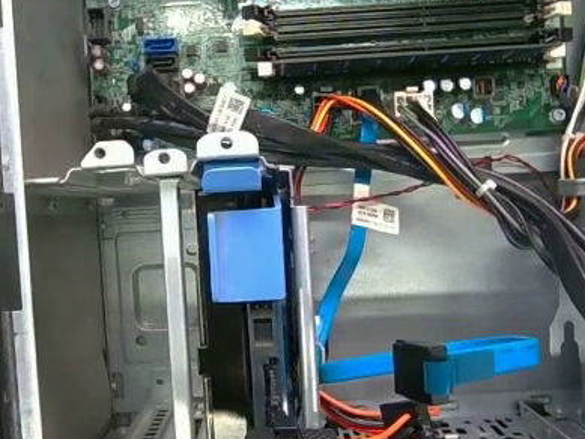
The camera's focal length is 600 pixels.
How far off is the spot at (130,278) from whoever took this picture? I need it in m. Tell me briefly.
0.322 meters or so.
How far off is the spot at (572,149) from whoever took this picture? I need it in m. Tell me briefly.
0.300 meters or so.
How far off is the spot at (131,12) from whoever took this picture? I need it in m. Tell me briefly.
0.308 meters or so.
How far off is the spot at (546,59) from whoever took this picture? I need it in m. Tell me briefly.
0.304 meters or so.
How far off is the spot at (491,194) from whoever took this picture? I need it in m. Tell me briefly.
0.257 meters or so.
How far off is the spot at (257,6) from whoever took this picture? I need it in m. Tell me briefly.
0.293 meters or so.
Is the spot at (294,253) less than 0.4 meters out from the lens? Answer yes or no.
Yes.
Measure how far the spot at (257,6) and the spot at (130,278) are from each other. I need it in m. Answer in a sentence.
The distance is about 0.157 meters.
